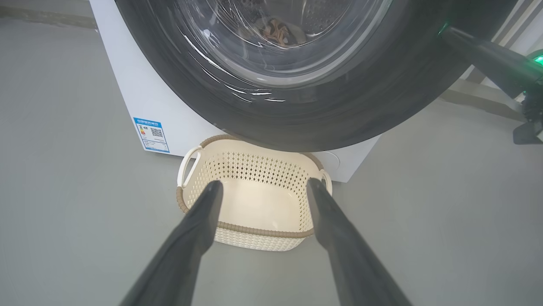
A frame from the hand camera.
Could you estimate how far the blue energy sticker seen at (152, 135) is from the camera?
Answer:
19.7 inches.
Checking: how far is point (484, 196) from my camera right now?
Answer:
26.3 inches.
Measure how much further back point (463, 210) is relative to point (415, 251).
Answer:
4.5 inches.
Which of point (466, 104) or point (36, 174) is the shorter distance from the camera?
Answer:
Point (36, 174).
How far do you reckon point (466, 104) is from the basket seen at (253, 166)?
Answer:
54.8 inches.
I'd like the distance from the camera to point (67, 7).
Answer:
36.6 inches.
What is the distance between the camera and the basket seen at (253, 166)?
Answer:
20.7 inches.
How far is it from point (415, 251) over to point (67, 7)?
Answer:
66.1 inches.
